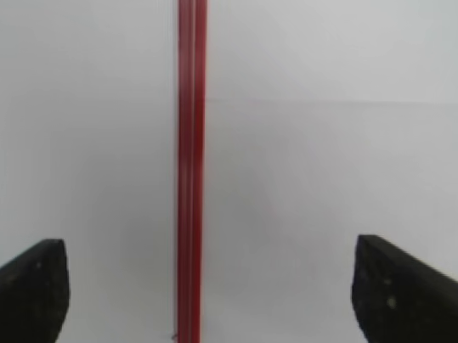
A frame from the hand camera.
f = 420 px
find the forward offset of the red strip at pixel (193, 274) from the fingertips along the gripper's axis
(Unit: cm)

5.9 centimeters

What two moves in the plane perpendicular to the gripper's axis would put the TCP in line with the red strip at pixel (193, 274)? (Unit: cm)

left 0.7 centimeters / down 4.5 centimeters

